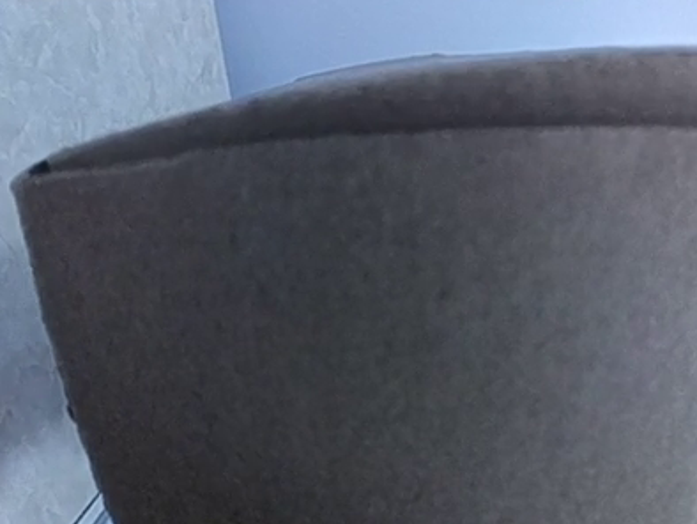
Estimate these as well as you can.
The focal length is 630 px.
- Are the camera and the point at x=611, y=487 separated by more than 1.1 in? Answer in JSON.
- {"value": true}
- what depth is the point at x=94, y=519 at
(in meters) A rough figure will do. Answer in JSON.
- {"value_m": 0.37}
